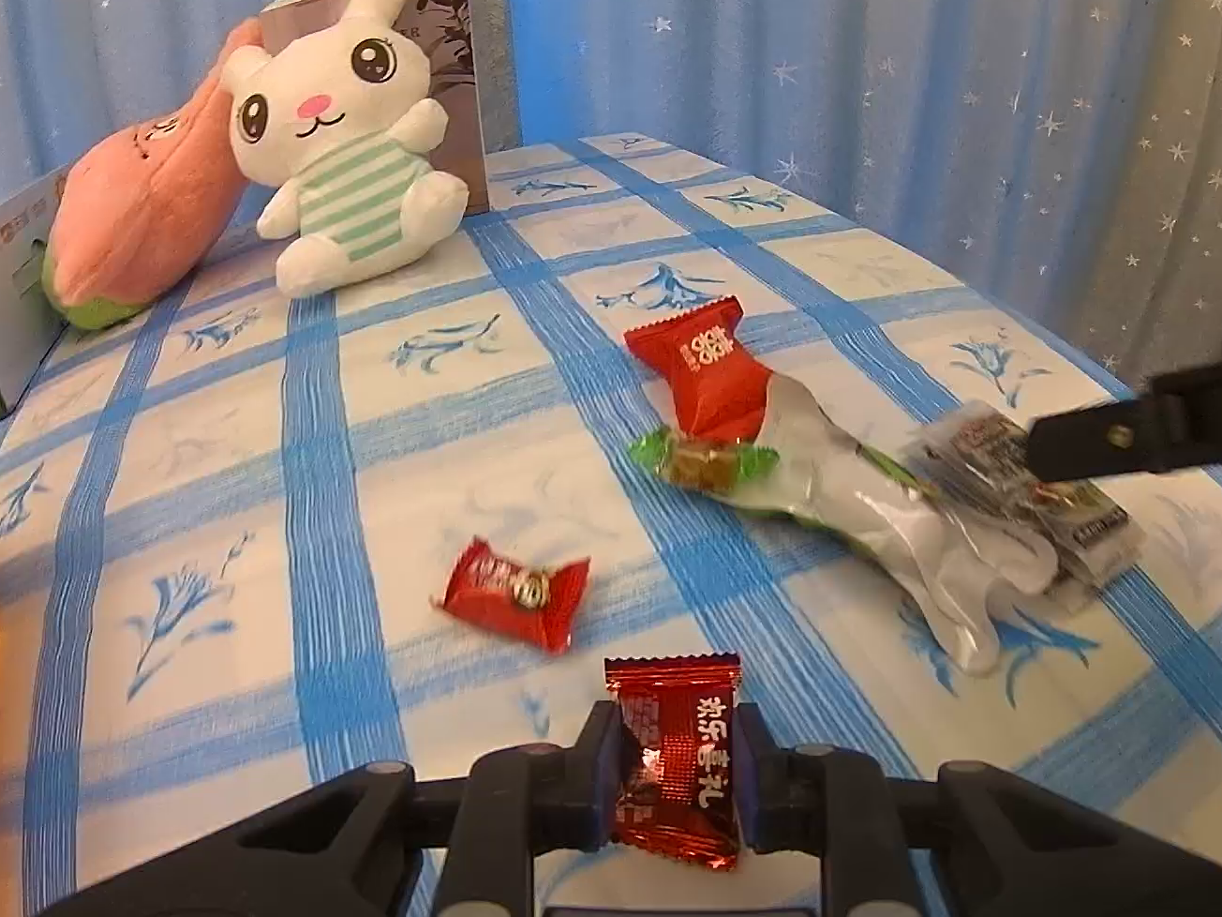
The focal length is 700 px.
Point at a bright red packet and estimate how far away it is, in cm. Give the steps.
Location: (498, 593)
Opposite edges: (452, 573), (576, 607)
Apparent span = √((576 - 452)² + (607 - 573)²) = 129 px
Real span ≈ 3.6 cm
Depth = focal length × real span / apparent span = 700 × 3.6 / 129 = 19.5 cm
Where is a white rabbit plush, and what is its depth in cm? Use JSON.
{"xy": [335, 119], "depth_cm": 28.8}
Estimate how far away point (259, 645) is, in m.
0.19
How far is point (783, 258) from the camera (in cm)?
36.5
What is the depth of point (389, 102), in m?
0.30
